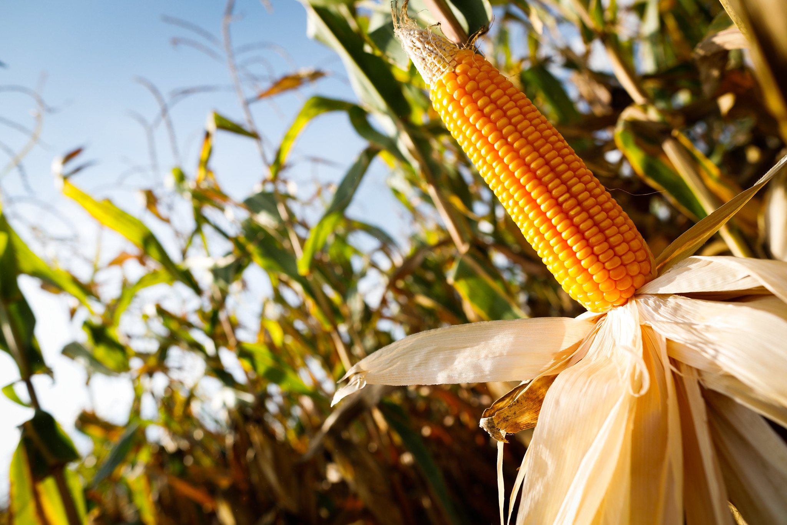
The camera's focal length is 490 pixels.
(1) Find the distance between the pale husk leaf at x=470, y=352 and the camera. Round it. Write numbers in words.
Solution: Thirty-one centimetres
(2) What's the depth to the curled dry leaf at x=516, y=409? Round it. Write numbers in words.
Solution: Thirty-two centimetres
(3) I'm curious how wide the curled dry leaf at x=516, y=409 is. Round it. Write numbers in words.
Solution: Three centimetres
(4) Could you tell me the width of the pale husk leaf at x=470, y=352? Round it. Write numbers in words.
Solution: Four centimetres
